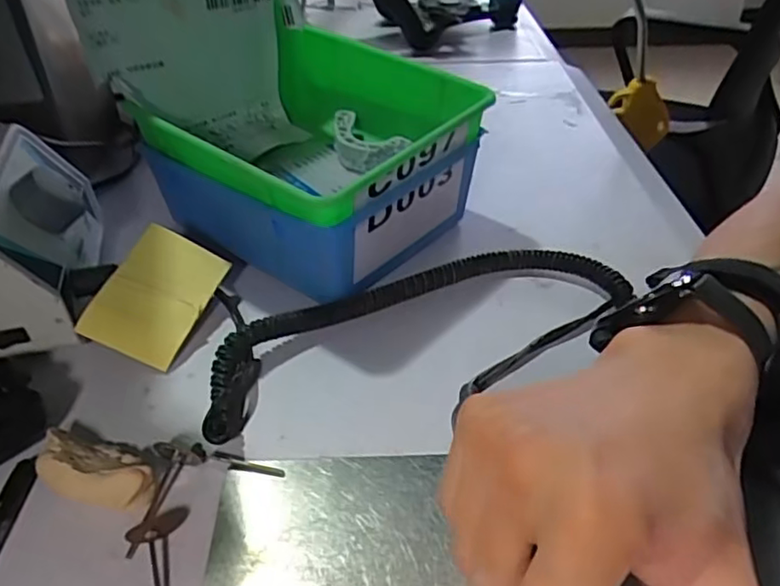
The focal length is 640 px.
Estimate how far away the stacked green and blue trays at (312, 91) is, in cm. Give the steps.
Edge pixels: (126, 105), (494, 102)
Physical size ≈ 23.0 cm
Size in the image = √((494 − 126)² + (105 − 102)²) = 368 px
Depth = focal length × physical size ÷ size in the image = 640 × 23.0 ÷ 368 = 40.0 cm
